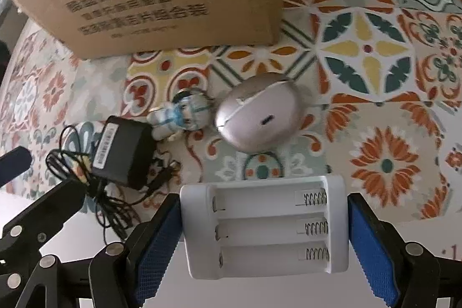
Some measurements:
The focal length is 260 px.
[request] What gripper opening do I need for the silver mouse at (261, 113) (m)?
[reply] around 0.060m
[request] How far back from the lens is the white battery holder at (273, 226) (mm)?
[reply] around 110mm
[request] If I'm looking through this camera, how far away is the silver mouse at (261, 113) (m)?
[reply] around 0.166m
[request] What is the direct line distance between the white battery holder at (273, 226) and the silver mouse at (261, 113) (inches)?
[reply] around 3.1in
